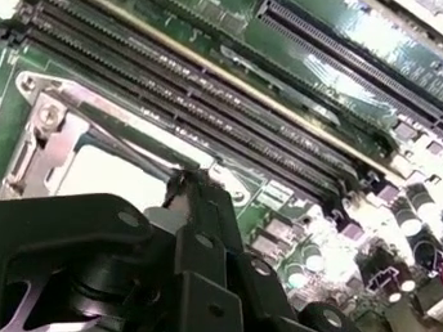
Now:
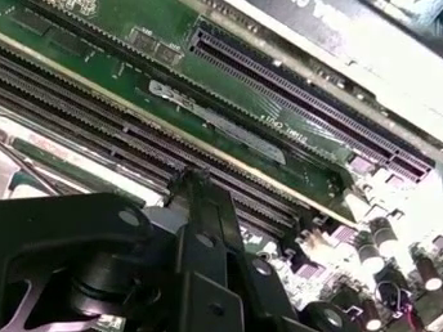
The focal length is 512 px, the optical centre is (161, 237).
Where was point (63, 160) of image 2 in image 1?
[125, 123]
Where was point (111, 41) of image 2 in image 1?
[181, 10]
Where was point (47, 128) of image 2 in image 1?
[113, 92]
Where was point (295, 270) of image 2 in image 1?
[340, 230]
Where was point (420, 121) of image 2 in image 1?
out of view
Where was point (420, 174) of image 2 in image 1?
out of view
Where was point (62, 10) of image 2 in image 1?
out of view
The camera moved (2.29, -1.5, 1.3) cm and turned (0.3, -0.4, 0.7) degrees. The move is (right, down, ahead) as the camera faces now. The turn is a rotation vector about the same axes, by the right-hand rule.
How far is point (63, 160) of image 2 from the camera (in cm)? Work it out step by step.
Match in image 1: (125, 123)
Lens distortion: small
With the camera's turn undone = (125, 123) rotated by (-0.3, 0.4, -0.7) degrees = (127, 126)
Disparity in x = 127 - 63 = 64 px
Pixels from centre = 127 - 161 = -34 px
Depth = (focal length * move right - pixels from centre * move ahead) / disparity = (512 * 2.29 - (-34) * 1.3) / 64 = (1172.48 - (-44.2)) / 64 = 1216.68 / 64 = 19.0 cm
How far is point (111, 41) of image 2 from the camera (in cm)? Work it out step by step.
Match in image 1: (181, 10)
Lens distortion: small
With the camera's turn undone = (181, 10) rotated by (-0.3, 0.4, -0.7) degrees = (182, 13)
Disparity in x = 182 - 111 = 71 px
Pixels from centre = 182 - 161 = 21 px
Depth = (focal length * move right - pixels from centre * move ahead) / disparity = (512 * 2.29 - 21 * 1.3) / 71 = (1172.48 - 27.3) / 71 = 1145.18 / 71 = 16.1 cm
